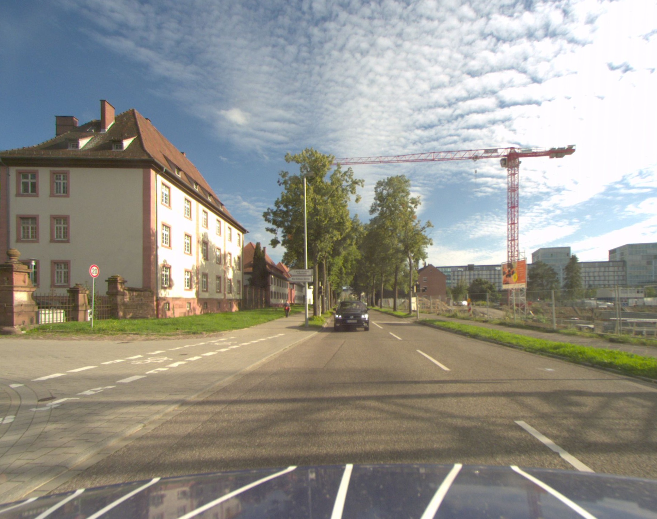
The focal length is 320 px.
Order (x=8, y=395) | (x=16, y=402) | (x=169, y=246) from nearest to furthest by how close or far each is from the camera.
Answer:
(x=16, y=402), (x=8, y=395), (x=169, y=246)

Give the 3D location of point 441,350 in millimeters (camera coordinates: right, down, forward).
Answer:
(3824, 3062, 10313)

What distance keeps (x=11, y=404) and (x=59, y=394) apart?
59cm

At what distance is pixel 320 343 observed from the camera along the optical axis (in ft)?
39.9

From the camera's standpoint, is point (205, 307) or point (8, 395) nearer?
point (8, 395)

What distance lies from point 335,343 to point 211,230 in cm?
2833

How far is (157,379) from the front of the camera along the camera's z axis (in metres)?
6.71

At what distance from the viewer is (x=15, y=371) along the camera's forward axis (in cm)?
774

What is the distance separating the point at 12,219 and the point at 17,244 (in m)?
1.79

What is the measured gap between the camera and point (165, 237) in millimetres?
27263

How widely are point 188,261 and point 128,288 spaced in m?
8.86

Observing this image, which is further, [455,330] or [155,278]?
[155,278]

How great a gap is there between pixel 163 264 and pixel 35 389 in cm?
2162

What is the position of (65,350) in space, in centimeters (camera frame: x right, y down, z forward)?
(-862, 303, 1089)

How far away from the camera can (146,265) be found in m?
24.8

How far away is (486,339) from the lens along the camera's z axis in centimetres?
1265

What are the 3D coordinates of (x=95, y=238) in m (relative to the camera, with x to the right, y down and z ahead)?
(-16.96, -1.38, 25.20)

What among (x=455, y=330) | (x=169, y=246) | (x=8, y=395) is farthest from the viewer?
(x=169, y=246)

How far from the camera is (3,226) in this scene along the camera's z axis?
29.6m

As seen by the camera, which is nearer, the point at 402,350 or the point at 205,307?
the point at 402,350

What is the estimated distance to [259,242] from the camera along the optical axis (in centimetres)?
6204

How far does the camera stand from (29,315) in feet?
49.3

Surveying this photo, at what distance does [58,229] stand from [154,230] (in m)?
6.81
